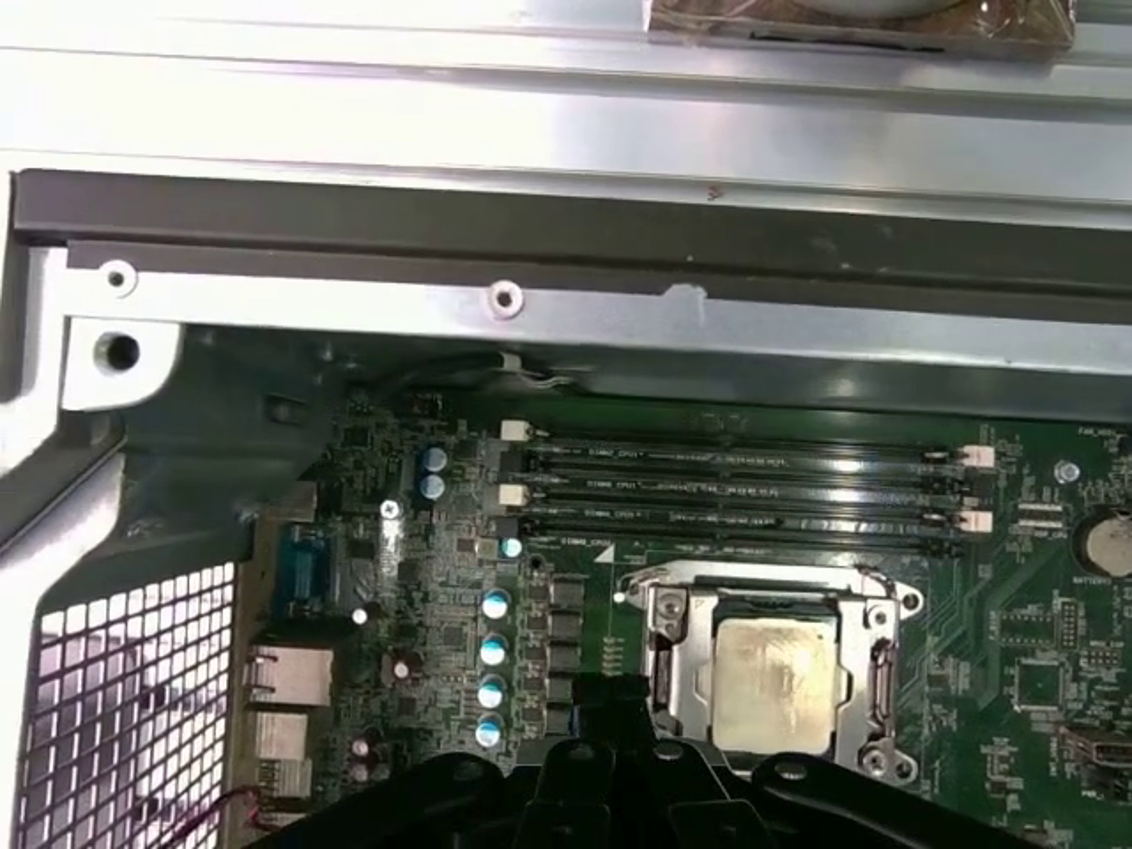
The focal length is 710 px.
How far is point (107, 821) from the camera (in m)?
0.145
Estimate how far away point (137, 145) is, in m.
0.264
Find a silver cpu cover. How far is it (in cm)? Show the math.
Pixel: (768, 658)
Edges: (646, 665), (893, 676)
Apparent size = √((893 - 646)² + (676 - 665)²) = 247 px
Physical size ≈ 8.1 cm
Distance = focal length · physical size / apparent size = 710 · 8.1 / 247 = 23.3 cm
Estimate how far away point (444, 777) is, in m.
0.104
